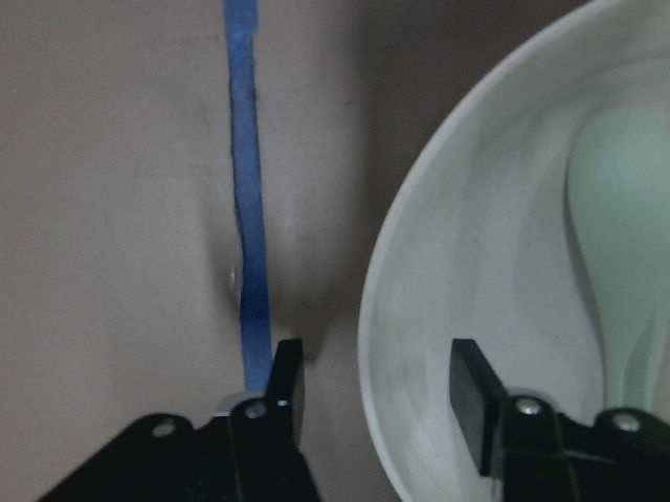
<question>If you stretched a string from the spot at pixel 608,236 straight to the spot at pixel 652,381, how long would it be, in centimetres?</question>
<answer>5.6 cm</answer>
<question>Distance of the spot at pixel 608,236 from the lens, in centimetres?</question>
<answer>16.5 cm</answer>
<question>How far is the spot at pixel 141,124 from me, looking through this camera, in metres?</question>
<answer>0.151 m</answer>
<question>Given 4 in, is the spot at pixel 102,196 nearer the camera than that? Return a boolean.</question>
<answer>false</answer>
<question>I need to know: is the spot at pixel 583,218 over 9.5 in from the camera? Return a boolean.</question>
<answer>false</answer>
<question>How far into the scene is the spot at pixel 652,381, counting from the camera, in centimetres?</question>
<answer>17.4 cm</answer>
